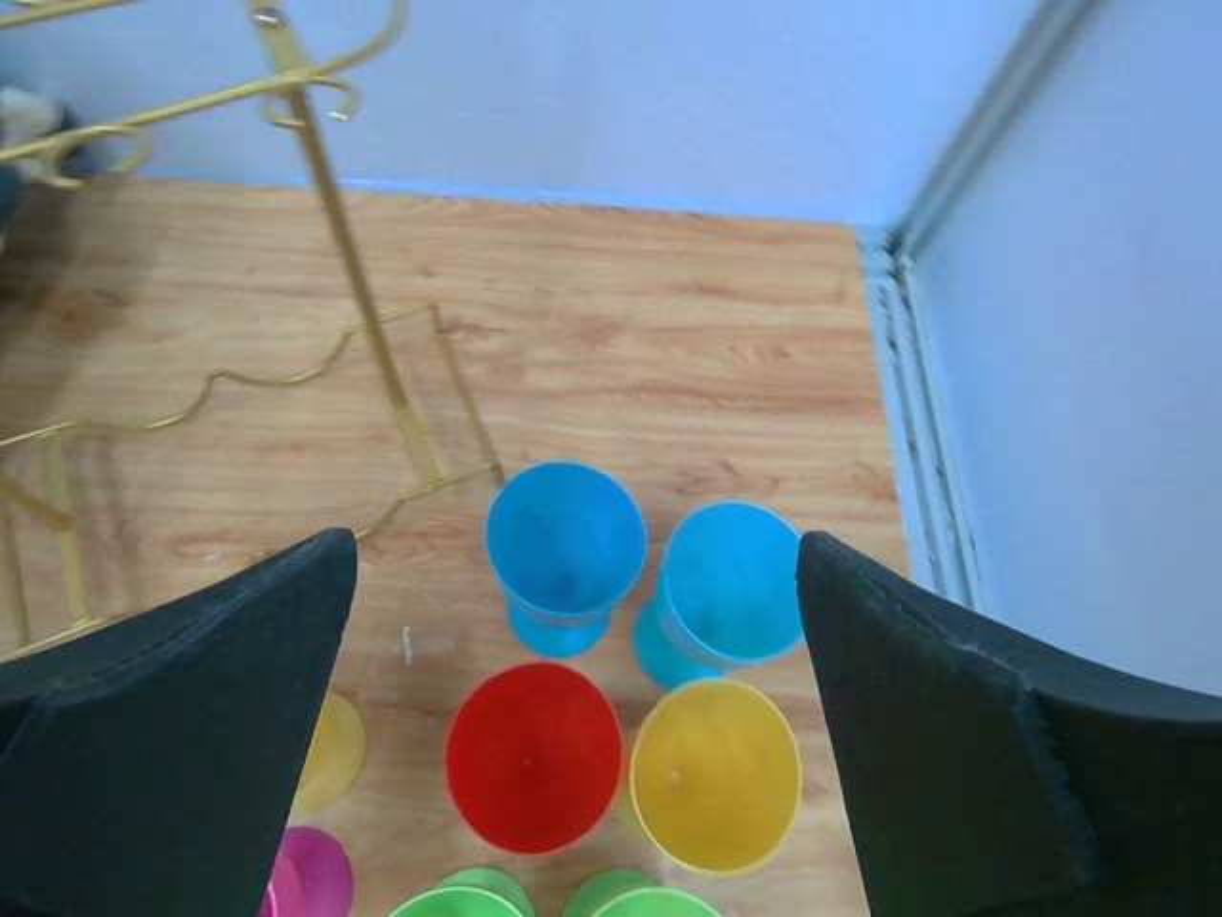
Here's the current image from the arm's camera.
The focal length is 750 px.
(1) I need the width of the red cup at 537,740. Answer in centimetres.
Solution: roughly 8 centimetres
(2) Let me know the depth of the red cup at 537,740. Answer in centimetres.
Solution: Somewhere near 38 centimetres.
